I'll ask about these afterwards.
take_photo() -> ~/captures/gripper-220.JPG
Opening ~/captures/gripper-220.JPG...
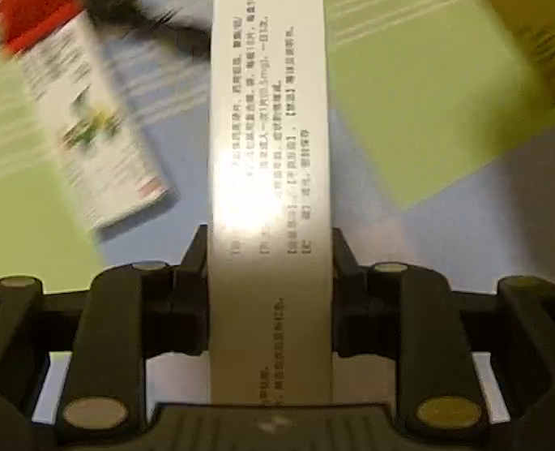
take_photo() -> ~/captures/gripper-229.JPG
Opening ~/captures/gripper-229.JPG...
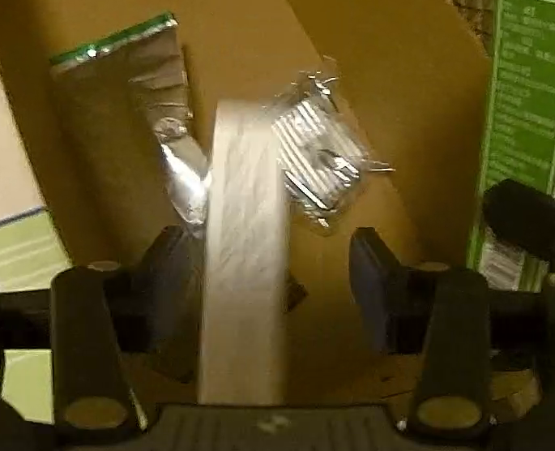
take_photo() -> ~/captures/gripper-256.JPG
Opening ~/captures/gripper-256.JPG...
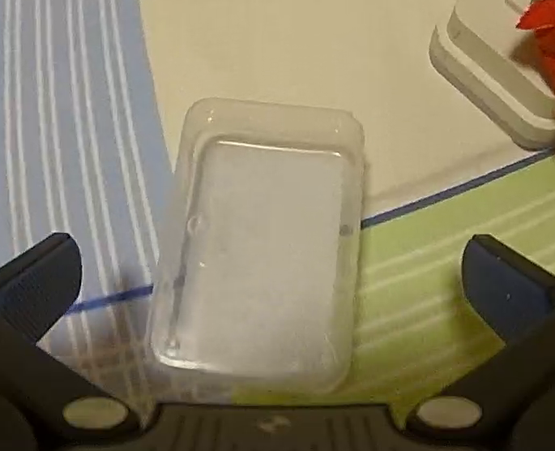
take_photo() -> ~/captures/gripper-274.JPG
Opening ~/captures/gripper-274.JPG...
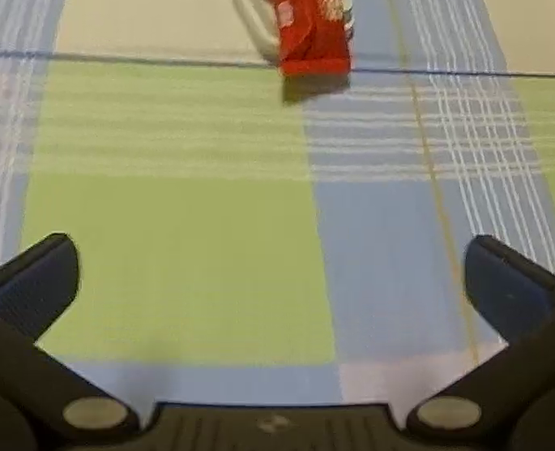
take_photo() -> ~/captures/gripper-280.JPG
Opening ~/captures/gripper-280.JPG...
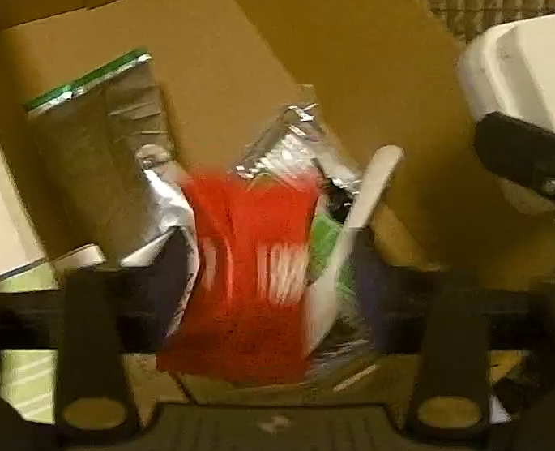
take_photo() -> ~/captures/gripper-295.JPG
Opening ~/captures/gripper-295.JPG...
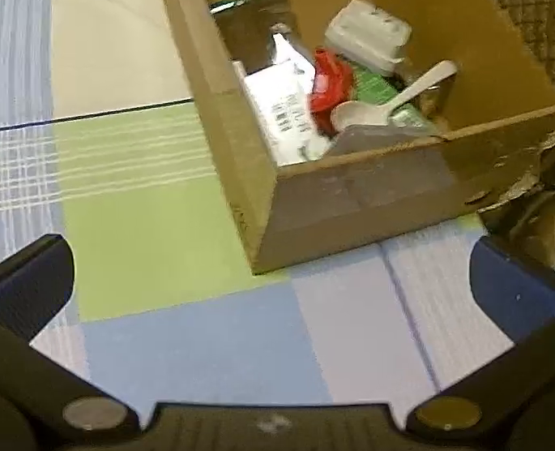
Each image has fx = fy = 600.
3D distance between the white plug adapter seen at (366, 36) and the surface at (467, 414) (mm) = 417
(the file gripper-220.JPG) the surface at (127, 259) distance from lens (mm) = 288
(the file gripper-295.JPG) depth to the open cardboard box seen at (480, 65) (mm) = 446
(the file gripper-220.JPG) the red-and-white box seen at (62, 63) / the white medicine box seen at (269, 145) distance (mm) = 199
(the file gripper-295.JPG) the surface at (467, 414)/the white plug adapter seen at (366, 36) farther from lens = white plug adapter seen at (366, 36)
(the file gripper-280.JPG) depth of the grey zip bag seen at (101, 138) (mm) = 303
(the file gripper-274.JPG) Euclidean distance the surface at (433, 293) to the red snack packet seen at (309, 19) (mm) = 156
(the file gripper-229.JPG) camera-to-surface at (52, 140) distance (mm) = 331
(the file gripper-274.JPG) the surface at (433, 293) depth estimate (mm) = 300
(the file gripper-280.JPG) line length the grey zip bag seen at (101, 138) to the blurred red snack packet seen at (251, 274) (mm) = 183
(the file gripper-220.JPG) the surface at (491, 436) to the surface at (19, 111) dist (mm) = 294
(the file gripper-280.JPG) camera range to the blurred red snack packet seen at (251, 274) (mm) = 150
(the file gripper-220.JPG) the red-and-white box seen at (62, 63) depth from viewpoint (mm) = 279
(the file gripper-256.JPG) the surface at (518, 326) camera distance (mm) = 115
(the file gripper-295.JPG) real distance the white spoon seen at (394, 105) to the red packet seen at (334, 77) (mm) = 54
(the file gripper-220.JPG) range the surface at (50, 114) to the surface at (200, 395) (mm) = 150
